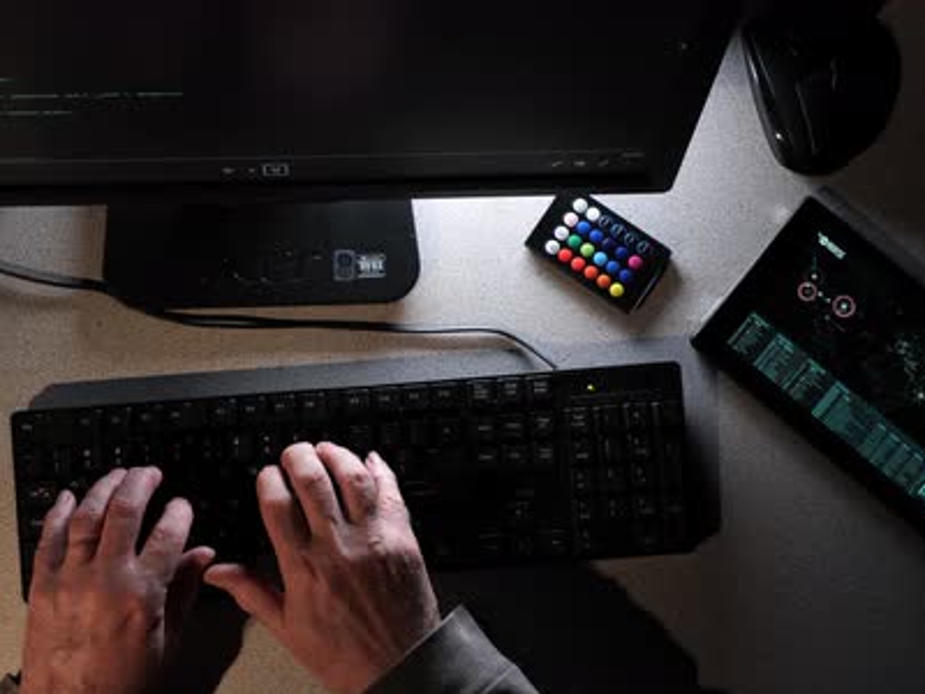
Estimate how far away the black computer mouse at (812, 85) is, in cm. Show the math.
Edges: (821, 15), (821, 176)
Physical size across the line of sight ≈ 13.9 cm
Apparent size = 176 − 15 = 161 px
Focal length ≈ 1110 px
Depth = focal length × physical size / apparent size = 1110 × 13.9 / 161 = 95.8 cm
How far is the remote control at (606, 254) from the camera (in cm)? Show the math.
Edges: (545, 211), (656, 286)
Physical size across the line of sight ≈ 11.4 cm
Apparent size = √((656 − 545)² + (286 − 211)²) = 134 px
Depth = focal length × physical size / apparent size = 1110 × 11.4 / 134 = 94.4 cm
